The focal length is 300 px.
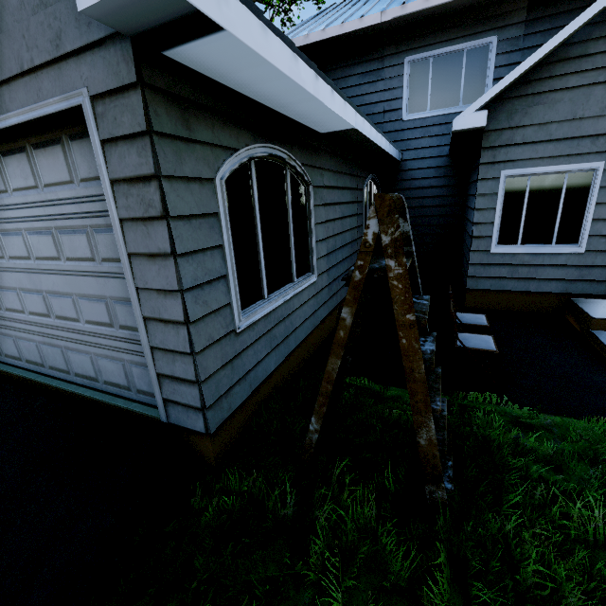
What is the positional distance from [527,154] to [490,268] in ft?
6.33

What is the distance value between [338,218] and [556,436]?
4048mm

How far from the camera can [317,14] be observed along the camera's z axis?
10.5m

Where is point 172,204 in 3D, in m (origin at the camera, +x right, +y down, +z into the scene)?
(-0.86, -0.65, 2.01)

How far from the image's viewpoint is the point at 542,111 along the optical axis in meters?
4.75

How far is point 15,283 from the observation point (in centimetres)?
329

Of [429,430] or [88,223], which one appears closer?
[429,430]

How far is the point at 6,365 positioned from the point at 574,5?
12.0 m

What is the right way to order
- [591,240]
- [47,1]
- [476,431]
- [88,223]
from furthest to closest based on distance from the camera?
[591,240]
[476,431]
[88,223]
[47,1]

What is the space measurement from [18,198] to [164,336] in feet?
6.60

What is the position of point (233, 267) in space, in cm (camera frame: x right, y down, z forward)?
(-60, -31, 263)

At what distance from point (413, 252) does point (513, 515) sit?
1.99 meters

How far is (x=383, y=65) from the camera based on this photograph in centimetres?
787

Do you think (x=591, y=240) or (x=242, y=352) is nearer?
(x=242, y=352)

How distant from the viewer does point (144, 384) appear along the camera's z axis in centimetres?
290

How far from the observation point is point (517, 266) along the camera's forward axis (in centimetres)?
552

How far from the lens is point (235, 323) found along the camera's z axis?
271 cm

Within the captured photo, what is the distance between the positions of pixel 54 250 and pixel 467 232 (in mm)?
7178

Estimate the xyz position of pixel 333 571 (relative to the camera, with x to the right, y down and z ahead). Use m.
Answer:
(0.18, 1.61, 1.82)

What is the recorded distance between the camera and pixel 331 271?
5.12 m

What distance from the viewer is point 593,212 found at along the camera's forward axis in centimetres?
487

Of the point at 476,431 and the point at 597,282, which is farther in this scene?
the point at 597,282

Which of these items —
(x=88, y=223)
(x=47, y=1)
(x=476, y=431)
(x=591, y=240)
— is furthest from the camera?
(x=591, y=240)
